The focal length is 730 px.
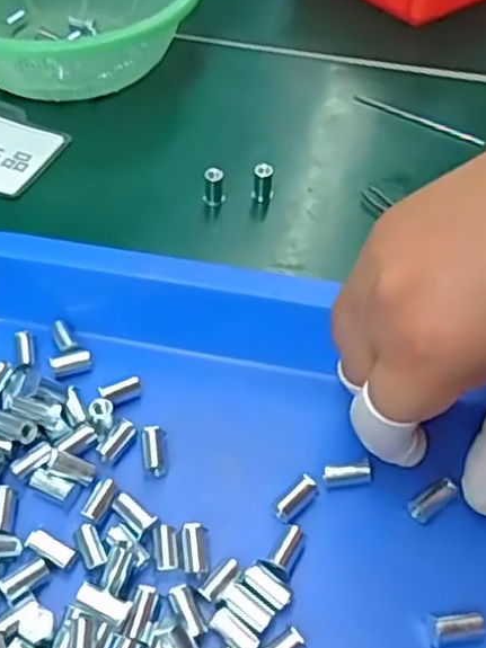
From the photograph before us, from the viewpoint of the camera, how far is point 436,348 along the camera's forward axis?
0.213m

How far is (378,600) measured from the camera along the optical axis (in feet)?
0.802

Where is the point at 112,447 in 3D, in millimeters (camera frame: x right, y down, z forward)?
(-49, 47, 271)

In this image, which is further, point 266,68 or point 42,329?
point 266,68

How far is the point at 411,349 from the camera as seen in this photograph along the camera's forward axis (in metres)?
0.216

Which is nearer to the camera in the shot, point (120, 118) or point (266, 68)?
point (120, 118)

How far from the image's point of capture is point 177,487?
26.9 centimetres

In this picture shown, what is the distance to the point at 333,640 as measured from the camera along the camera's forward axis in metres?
0.233

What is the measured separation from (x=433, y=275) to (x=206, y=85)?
0.278 meters

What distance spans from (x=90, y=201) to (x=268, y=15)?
222 mm

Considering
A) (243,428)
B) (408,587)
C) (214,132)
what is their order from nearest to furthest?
(408,587), (243,428), (214,132)

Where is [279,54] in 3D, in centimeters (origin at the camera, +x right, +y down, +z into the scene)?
(2.2, -17.0, 46.9)

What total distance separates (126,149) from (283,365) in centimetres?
17.4

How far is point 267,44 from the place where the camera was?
478 mm

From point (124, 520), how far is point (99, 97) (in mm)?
269

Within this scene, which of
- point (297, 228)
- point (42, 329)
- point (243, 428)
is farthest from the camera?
point (297, 228)

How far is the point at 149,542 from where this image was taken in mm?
249

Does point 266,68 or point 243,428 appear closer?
point 243,428

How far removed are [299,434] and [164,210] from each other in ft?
0.502

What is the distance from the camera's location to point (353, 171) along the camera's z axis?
39.2 centimetres

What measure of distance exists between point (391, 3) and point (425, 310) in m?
0.352

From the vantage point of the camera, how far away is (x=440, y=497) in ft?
0.875

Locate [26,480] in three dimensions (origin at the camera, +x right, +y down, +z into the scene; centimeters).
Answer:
(-8.0, 5.8, 26.4)
